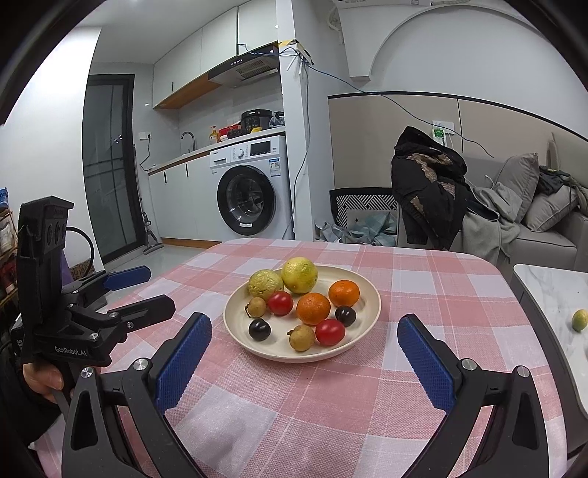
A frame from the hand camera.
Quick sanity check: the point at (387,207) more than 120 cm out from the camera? yes
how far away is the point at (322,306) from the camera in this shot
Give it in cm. About 24.8 cm from the camera.
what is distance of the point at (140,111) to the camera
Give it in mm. It's 1616 mm away.
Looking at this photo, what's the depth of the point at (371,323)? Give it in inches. Estimated at 8.8 in.
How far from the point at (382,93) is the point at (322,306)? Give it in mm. The distance is about 1793 mm.
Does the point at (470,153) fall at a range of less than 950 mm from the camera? no
